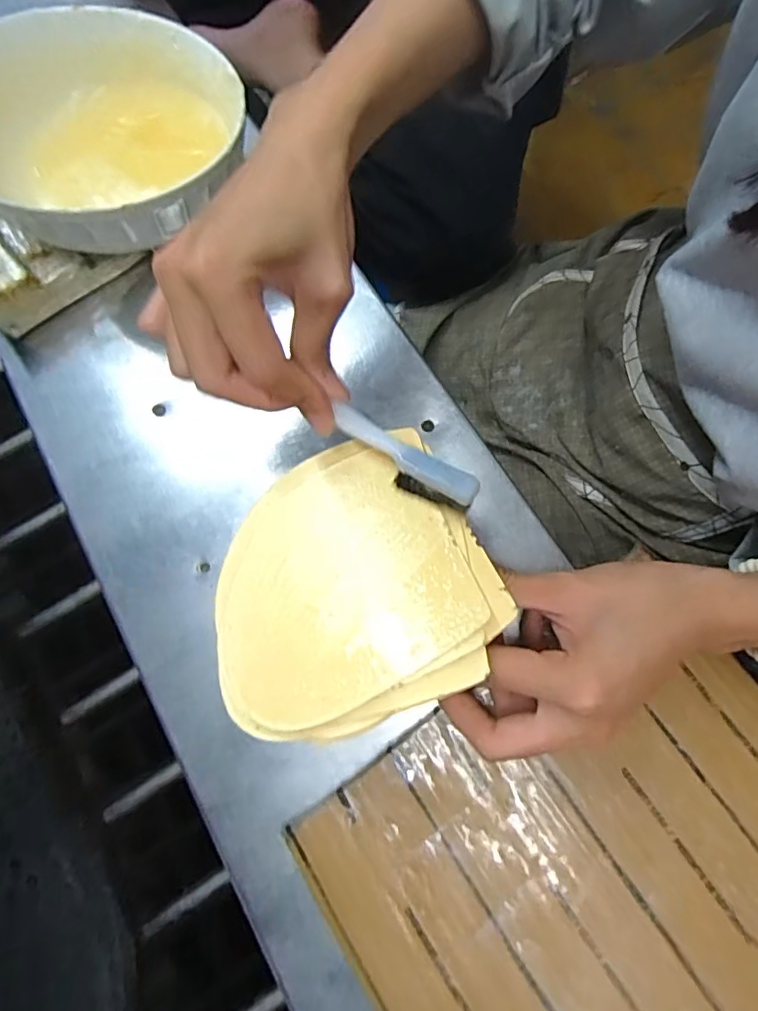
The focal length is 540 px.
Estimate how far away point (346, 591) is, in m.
0.240
